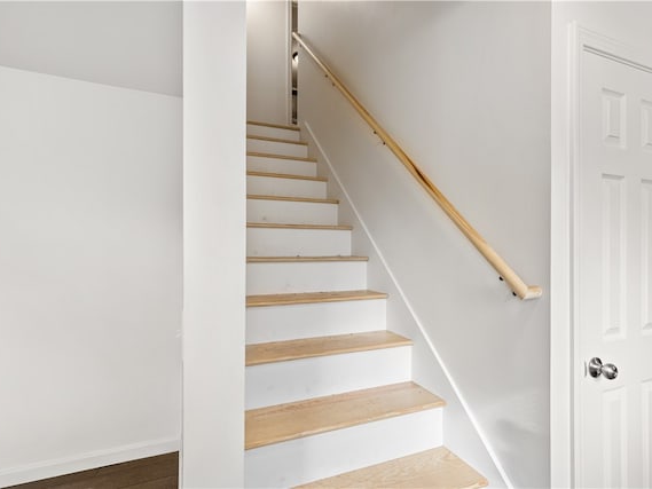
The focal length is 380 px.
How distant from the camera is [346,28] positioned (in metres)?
2.69

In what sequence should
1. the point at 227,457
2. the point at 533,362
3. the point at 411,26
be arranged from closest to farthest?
1. the point at 227,457
2. the point at 533,362
3. the point at 411,26

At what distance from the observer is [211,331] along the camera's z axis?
42.2 inches

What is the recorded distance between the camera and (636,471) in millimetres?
1510

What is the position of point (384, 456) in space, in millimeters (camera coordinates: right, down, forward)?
(237, 868, 1566)

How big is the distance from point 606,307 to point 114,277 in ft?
8.37

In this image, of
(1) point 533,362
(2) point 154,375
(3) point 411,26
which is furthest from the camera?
(2) point 154,375

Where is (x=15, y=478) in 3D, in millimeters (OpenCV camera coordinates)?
(-1759, 1323, 2088)

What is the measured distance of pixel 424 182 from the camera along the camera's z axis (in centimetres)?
167

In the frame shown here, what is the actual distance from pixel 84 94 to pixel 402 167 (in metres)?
1.98

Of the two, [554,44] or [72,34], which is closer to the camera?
[554,44]

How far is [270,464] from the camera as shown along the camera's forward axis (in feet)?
4.43

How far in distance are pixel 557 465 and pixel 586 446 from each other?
0.14m

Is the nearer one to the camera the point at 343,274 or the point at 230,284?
the point at 230,284

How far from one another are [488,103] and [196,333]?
137 cm

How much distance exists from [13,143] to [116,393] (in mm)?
1604

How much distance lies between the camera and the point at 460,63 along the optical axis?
1.66 meters

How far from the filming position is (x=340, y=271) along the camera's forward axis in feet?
7.32

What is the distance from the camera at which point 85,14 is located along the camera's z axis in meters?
1.97

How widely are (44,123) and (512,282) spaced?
259 centimetres

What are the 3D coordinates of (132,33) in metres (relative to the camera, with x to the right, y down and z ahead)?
(-1.09, -1.19, 2.10)

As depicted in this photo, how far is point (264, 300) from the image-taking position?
1.81 m

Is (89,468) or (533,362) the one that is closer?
(533,362)
